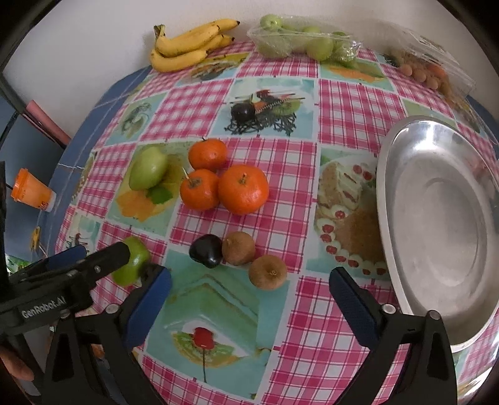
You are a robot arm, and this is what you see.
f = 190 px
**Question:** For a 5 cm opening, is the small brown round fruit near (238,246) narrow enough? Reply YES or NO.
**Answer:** YES

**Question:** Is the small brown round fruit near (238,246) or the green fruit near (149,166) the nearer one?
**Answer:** small brown round fruit

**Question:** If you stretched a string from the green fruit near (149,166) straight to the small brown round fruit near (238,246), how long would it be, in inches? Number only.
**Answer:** 4.8

